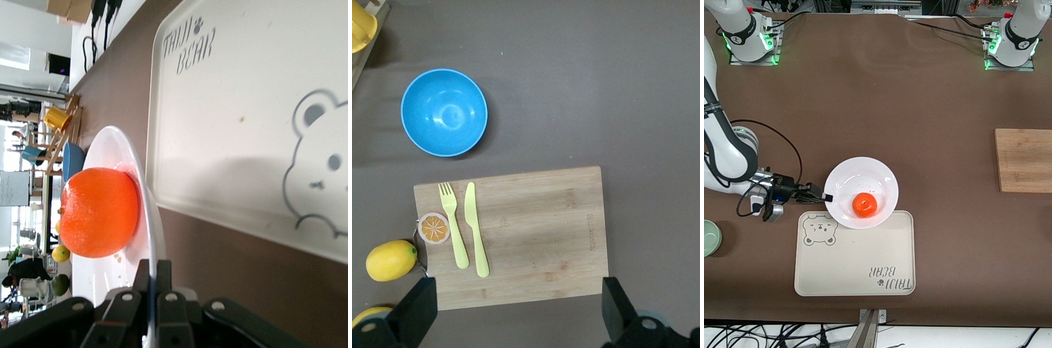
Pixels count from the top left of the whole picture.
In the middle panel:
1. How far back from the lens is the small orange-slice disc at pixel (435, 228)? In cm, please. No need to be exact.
Close to 50 centimetres.
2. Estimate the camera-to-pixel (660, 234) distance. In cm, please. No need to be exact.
51 centimetres, roughly.
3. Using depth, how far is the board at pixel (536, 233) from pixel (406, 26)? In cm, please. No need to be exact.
Roughly 42 centimetres.
